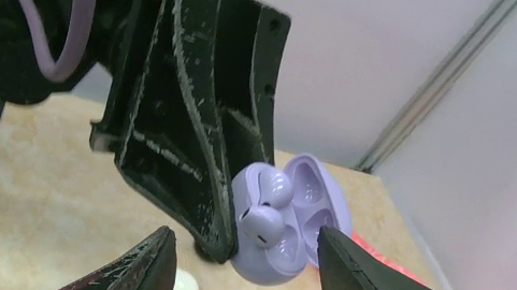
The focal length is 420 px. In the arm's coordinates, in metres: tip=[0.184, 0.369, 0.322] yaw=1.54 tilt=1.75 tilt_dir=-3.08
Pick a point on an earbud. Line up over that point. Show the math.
Earbud: pixel (262, 222)
Where the gripper would land: below the picture
Error right in the picture: about 0.004 m
Error up in the picture: about 0.008 m
Picture right, in the arm's axes = (cos(yaw), sin(yaw)) = (cos(1.54), sin(1.54)) = (0.031, 1.000)
Picture up, in the arm's axes = (-sin(yaw), cos(yaw)) = (-1.000, 0.031)
Move = error right * picture right + error up * picture up = 0.004 * (0.031, 1.000) + 0.008 * (-1.000, 0.031) = (-0.008, 0.004) m
Target = tip + move = (0.184, 0.369) + (-0.008, 0.004) = (0.176, 0.373) m
Distance to move = sqrt((-0.008)^2 + 0.004^2) = 0.009 m
Lined up before the move (within 0.02 m)? 0.009 < 0.02, so yes
